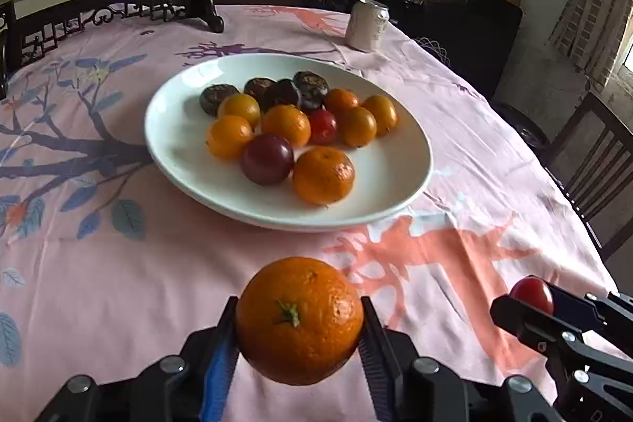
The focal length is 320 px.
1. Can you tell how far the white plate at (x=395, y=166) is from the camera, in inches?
11.0
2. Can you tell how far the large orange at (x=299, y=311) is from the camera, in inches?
3.7
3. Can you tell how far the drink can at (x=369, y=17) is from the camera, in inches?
17.6
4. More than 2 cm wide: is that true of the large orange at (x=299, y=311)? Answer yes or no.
yes
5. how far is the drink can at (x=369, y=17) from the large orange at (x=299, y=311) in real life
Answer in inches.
20.4
